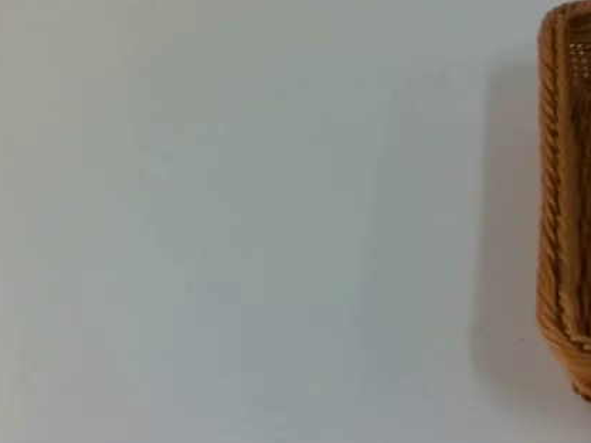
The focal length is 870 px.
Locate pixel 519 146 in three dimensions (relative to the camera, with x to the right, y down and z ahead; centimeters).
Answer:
(14.8, -4.9, 58.5)

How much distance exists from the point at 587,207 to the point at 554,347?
0.154 meters

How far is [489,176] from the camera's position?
0.567 metres

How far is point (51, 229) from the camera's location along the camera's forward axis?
1.818 ft

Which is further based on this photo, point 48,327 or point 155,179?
point 155,179

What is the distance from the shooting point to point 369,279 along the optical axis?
1.679 feet

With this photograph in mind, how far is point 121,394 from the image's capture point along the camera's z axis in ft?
1.525

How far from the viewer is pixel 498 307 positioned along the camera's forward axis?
493mm

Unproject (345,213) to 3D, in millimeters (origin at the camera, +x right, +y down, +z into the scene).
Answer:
(31, -5, 551)

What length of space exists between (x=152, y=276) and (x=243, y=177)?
9.9 cm

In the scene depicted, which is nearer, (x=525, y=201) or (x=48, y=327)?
(x=48, y=327)

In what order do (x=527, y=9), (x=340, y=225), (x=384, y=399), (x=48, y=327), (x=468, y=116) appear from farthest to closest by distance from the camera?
(x=527, y=9), (x=468, y=116), (x=340, y=225), (x=48, y=327), (x=384, y=399)

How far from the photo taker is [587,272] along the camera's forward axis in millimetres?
490

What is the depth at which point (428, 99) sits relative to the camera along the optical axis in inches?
24.57

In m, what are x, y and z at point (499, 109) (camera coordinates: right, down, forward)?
(0.140, -0.077, 0.613)

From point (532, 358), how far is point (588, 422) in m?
0.045

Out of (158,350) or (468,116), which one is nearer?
(158,350)

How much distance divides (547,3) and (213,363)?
0.410 metres

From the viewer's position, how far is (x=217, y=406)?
456mm

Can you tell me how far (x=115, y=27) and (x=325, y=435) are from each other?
0.410 m

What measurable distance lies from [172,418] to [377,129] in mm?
257

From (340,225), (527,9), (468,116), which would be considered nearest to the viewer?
(340,225)

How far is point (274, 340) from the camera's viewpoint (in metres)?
0.485
